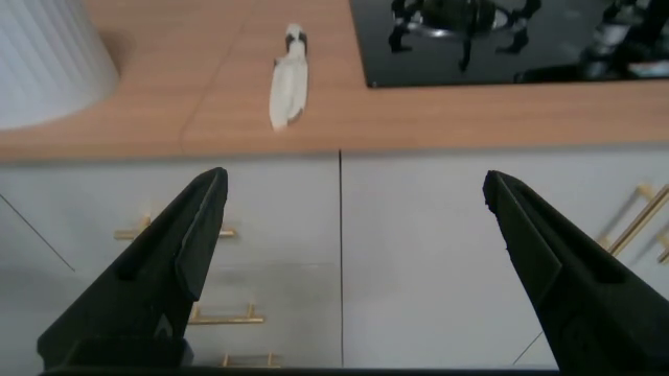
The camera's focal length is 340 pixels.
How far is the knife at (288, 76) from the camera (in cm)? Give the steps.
Actual size ≈ 4.3 cm
Endpoints: (273, 75), (307, 79)
Apparent size = √((307 − 273)² + (79 − 75)²) = 34 px
Distance from the camera = focal length × actual size / apparent size = 340 × 4.3 / 34 = 43.0 cm
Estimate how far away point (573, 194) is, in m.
0.41
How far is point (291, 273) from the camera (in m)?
0.54
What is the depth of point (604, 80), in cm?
40.0
